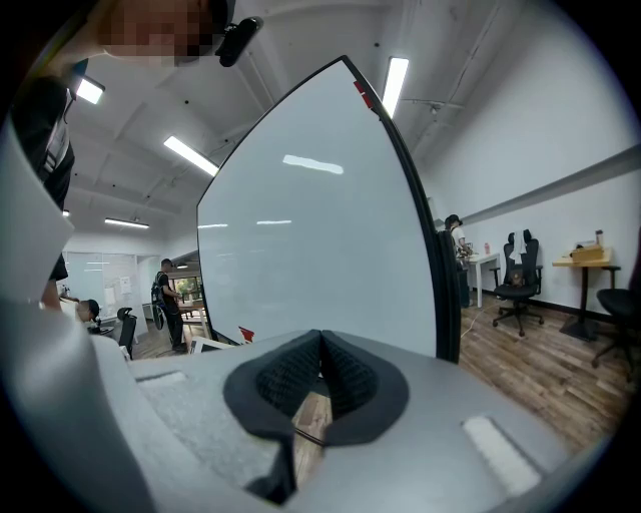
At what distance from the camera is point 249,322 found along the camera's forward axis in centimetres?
52.0

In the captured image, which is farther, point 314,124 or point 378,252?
point 314,124

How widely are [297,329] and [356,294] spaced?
20.0 cm

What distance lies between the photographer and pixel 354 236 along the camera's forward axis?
281mm

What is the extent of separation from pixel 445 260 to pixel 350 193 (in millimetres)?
203

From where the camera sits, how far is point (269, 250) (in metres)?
0.420

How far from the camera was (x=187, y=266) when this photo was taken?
3.594m

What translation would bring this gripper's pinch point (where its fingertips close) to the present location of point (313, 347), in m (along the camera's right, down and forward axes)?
(0.002, 0.010, -0.013)

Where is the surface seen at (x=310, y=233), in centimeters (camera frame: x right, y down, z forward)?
(-2.3, -4.7, 33.6)

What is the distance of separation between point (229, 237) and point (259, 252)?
0.231 meters

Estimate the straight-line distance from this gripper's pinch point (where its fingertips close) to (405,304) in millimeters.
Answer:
201

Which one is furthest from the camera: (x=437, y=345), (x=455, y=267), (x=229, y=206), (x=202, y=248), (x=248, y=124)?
(x=248, y=124)

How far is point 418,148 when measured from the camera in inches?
92.83

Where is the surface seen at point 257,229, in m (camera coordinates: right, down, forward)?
(-0.198, -0.078, 0.448)

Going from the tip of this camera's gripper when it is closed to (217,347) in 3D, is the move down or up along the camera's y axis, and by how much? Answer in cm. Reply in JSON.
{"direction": "down", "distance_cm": 5.2}

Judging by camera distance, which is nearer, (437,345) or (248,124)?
(437,345)

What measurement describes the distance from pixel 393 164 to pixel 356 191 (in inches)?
3.31

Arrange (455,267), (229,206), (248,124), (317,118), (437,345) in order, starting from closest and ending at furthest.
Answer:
(455,267) → (437,345) → (317,118) → (229,206) → (248,124)

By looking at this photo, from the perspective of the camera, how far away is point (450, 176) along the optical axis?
2.062 metres

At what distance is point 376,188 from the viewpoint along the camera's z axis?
251 millimetres

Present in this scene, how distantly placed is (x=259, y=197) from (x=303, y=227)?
0.698 ft

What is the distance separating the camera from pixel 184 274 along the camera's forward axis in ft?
12.108

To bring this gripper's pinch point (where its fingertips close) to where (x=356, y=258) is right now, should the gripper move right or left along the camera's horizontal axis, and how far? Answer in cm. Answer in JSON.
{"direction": "right", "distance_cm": 7.3}

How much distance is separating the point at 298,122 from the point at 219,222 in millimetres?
552

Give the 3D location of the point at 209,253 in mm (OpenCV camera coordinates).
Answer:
(-619, -5, 729)

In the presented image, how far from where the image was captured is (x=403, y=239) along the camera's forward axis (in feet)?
0.764

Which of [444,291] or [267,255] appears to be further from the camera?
[267,255]
